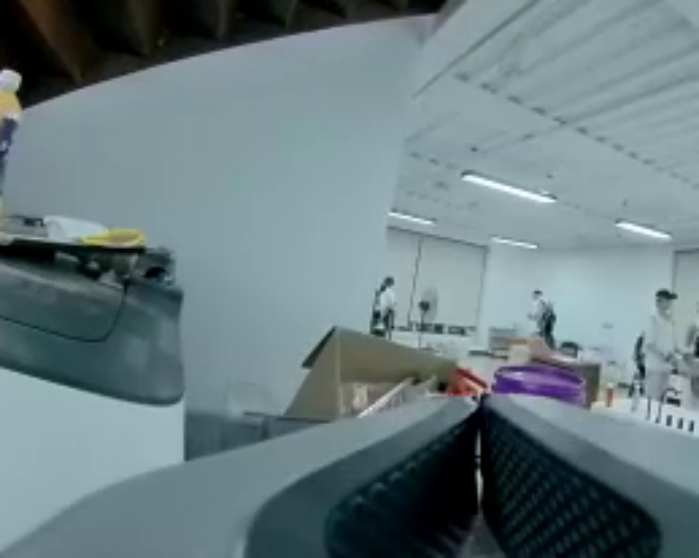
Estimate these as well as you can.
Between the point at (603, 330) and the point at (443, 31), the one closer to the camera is the point at (443, 31).
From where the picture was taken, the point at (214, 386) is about 1.66 meters away.
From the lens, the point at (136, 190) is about 1.53 meters away.
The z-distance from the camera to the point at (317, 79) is 1.68 meters.
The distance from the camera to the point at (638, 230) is 4.14 meters.
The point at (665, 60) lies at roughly 1.63 meters from the camera.
